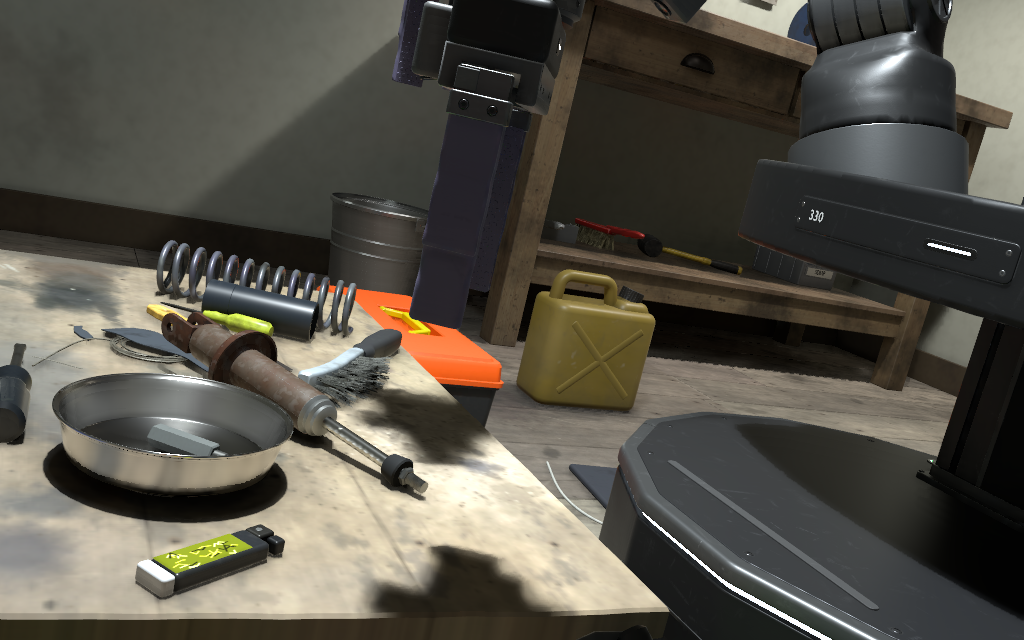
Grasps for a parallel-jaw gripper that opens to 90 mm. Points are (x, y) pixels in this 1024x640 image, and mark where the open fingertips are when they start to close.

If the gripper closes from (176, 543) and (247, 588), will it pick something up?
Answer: Yes

